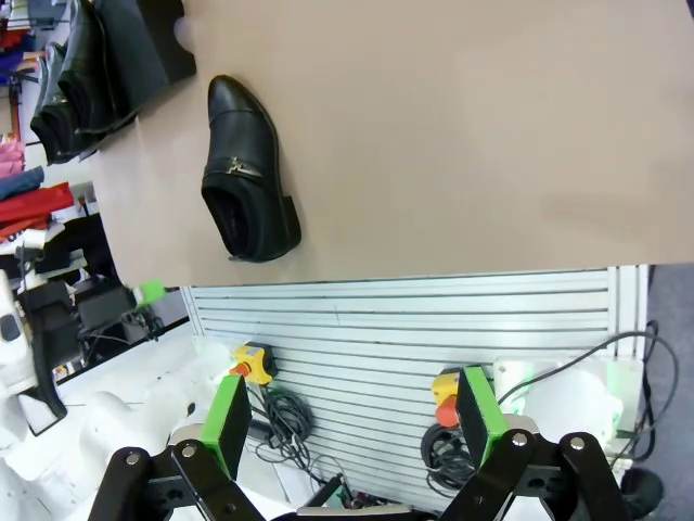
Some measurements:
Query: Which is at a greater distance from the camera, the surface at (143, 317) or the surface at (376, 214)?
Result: surface at (143, 317)
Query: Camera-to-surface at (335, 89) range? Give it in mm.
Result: 441
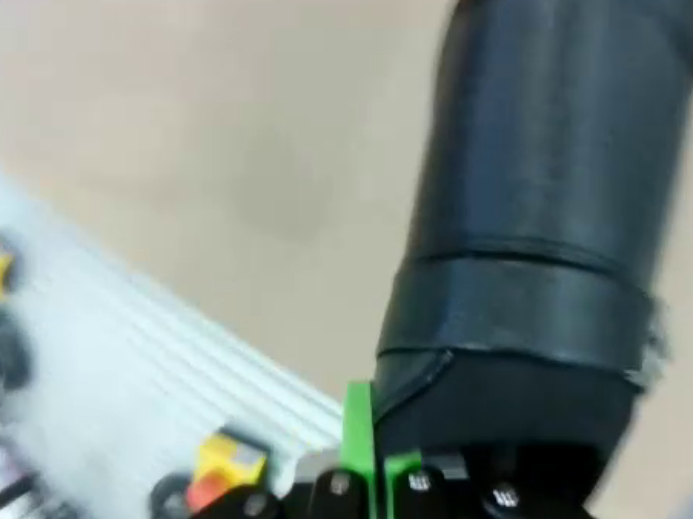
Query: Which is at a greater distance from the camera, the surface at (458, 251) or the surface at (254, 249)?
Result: surface at (254, 249)
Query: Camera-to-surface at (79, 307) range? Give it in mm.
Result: 725
